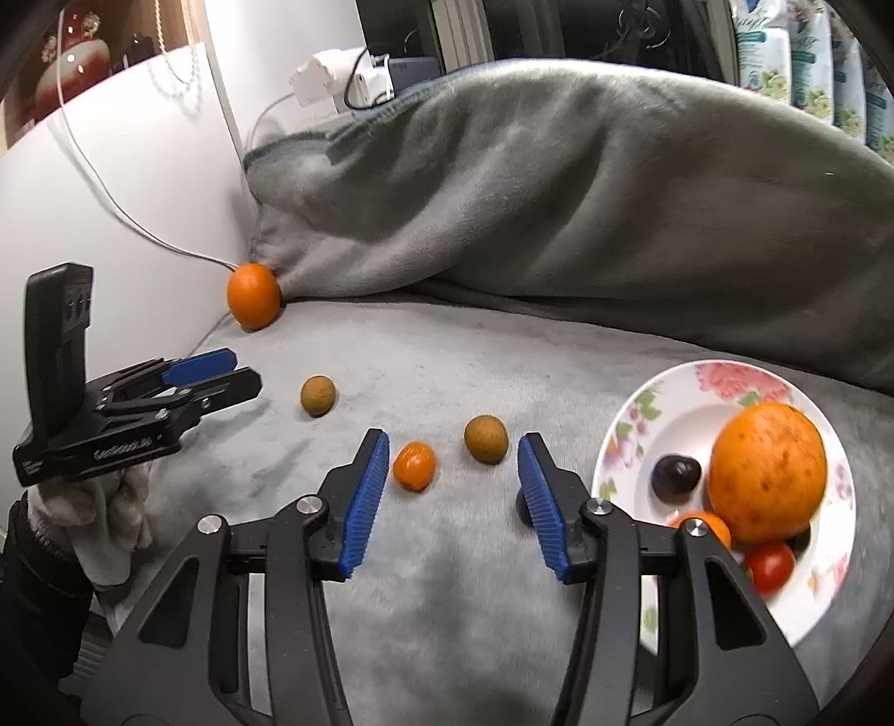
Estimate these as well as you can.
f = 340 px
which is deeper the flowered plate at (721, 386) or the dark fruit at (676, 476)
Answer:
The flowered plate.
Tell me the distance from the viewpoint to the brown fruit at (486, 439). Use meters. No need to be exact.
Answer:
0.18 meters.
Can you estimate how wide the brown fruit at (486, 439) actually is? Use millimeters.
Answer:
25 millimeters.
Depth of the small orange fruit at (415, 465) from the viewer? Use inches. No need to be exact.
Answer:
7 inches.
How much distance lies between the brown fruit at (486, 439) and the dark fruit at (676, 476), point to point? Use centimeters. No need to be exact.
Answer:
11 centimeters.
